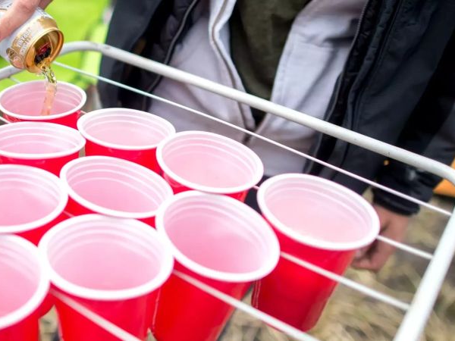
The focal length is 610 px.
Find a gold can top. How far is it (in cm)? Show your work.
Position in the image: (43, 45)
Edge pixels: (32, 72), (54, 20)
Span in the image = sqrt((54 - 32)**2 + (72 - 20)**2) = 56 px
True span ~ 5.2 cm
Distance = focal length * true span / span in the image = 610 * 5.2 / 56 = 56.6 cm
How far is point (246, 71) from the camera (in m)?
0.742
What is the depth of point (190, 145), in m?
0.574
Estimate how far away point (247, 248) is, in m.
0.496
